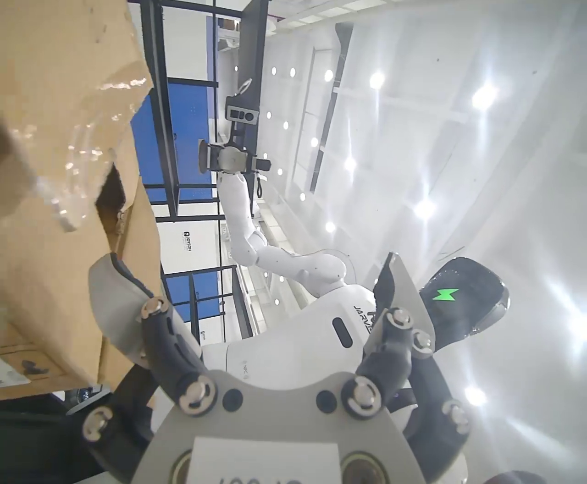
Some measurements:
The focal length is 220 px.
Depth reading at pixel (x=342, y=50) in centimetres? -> Approximately 425cm.
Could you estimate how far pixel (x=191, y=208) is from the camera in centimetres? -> Approximately 335cm.
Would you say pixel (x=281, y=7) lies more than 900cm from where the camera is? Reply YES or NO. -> NO.
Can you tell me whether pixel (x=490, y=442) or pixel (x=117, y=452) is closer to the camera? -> Pixel (x=117, y=452).
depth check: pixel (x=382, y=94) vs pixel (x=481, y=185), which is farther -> Pixel (x=382, y=94).
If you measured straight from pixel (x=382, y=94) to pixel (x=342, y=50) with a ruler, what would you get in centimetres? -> Approximately 128cm.
